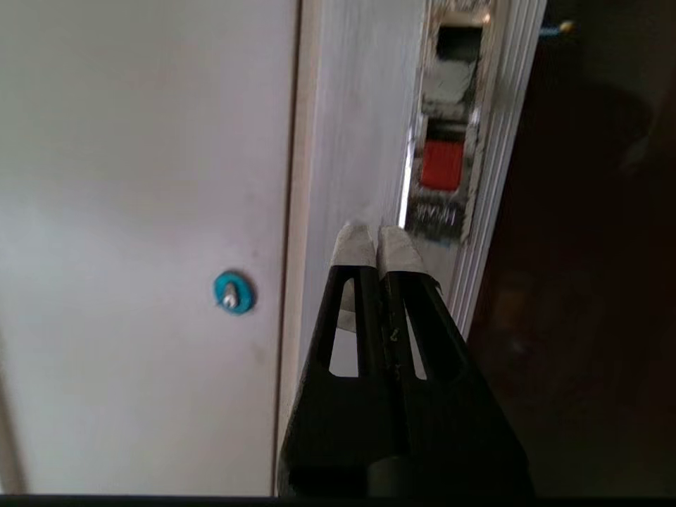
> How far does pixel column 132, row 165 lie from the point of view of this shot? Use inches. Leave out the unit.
18.6
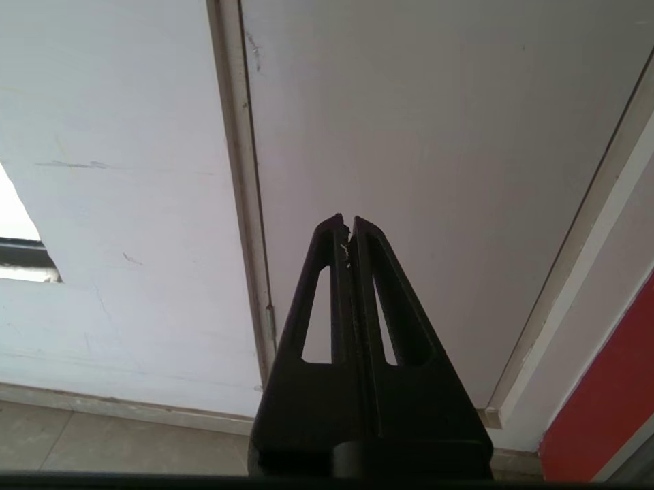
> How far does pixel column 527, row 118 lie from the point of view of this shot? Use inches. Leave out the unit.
24.3
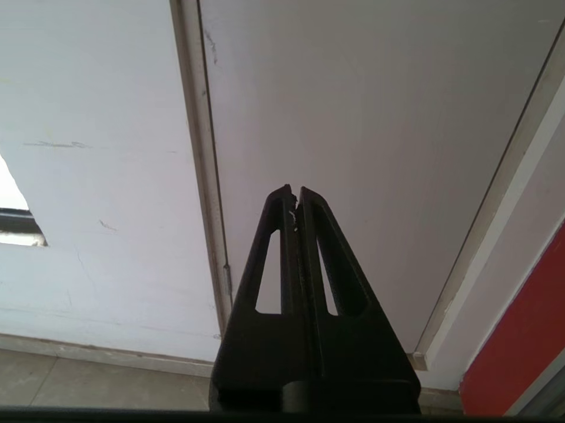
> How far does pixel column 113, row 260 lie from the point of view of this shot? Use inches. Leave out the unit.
35.1
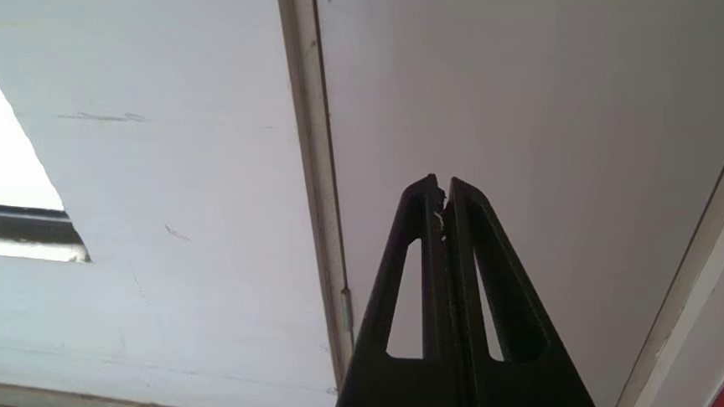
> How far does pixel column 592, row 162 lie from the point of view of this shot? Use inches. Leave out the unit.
27.0
